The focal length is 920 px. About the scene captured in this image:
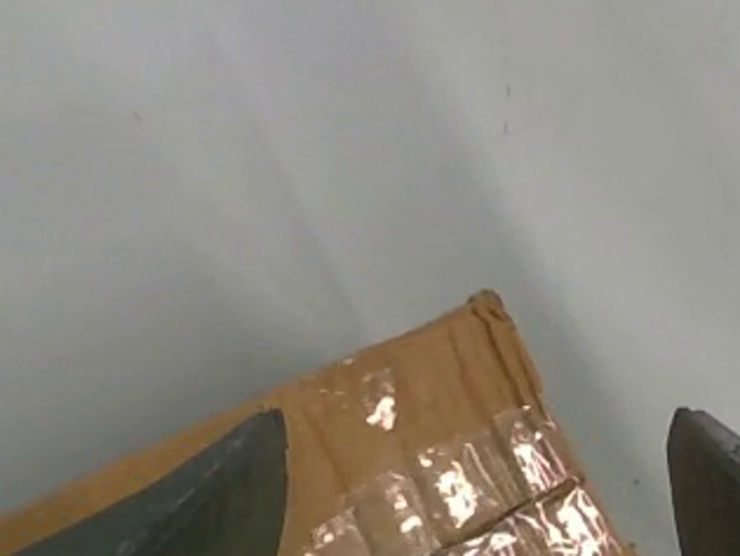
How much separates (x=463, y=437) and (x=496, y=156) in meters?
0.21

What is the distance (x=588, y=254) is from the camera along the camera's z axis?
1.387 feet

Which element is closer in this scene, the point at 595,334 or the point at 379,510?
the point at 379,510

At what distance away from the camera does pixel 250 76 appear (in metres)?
0.41

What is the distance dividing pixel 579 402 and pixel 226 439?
0.966 ft

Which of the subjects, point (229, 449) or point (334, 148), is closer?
point (229, 449)

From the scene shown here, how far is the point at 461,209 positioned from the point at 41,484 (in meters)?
0.20

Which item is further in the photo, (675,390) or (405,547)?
(675,390)

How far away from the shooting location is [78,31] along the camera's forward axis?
0.40 meters

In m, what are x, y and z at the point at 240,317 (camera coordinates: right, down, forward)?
(-0.051, 0.016, 0.378)

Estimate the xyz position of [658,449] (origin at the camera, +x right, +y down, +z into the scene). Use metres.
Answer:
(0.131, 0.078, 0.403)

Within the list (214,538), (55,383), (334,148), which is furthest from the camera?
(334,148)

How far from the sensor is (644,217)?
436mm

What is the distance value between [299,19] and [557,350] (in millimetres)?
189

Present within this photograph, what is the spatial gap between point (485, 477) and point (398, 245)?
0.17m

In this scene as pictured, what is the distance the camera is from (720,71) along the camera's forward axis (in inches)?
18.65

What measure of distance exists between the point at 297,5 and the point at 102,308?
162 millimetres

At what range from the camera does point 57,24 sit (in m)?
0.40

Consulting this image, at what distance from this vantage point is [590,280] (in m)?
0.42

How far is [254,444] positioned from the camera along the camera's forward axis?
0.428 feet

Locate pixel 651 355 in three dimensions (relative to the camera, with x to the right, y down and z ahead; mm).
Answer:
(132, 36, 416)

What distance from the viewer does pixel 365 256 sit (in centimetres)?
39.8

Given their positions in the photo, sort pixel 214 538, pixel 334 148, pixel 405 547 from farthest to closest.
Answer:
1. pixel 334 148
2. pixel 405 547
3. pixel 214 538
